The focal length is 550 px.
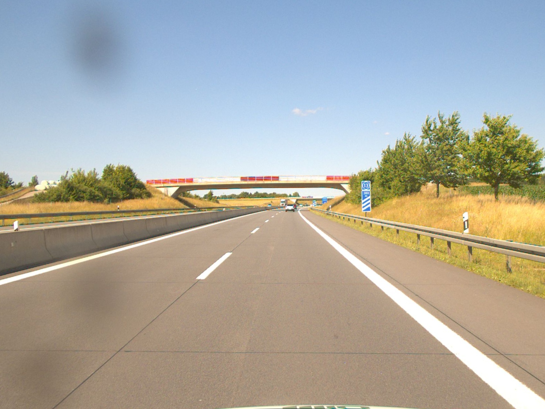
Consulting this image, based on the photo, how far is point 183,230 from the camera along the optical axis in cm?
2963

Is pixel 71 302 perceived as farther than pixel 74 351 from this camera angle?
Yes

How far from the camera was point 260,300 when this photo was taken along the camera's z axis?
870 centimetres

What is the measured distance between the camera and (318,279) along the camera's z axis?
11.0 m

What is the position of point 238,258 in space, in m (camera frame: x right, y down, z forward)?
(-0.92, 1.42, 15.27)

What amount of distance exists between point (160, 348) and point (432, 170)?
141 ft

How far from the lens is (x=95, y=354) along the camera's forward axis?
5.53m

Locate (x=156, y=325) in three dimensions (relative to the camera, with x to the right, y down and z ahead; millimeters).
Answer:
(-1448, 1438, 6946)

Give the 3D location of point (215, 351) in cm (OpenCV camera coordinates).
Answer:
(-58, 144, 571)

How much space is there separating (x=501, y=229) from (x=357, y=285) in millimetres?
14689

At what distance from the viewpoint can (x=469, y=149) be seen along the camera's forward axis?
34.5 m

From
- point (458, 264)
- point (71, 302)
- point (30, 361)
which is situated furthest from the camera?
point (458, 264)

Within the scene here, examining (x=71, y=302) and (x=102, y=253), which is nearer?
(x=71, y=302)

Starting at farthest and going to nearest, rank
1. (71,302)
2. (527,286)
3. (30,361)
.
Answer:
1. (527,286)
2. (71,302)
3. (30,361)

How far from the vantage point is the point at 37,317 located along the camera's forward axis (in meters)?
7.40

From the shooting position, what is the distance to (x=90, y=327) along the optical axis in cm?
684

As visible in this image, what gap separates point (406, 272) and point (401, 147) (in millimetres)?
48481

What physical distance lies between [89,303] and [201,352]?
11.4 ft

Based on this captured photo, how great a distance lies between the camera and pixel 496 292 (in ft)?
31.1

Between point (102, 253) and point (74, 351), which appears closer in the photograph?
point (74, 351)

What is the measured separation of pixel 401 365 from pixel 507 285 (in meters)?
6.05

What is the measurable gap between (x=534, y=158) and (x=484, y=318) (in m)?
29.3

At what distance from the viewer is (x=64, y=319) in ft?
24.1
